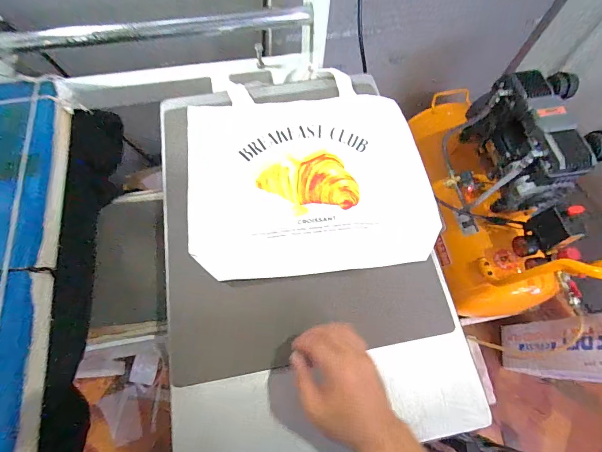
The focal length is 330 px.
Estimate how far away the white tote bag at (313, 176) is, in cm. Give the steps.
Edges: (187, 206), (438, 207)
Real size ≈ 41.1 cm
Size in the image = √((438 - 187)² + (207 - 206)²) = 251 px
Depth = focal length · real size / size in the image = 330 · 41.1 / 251 = 54.0 cm
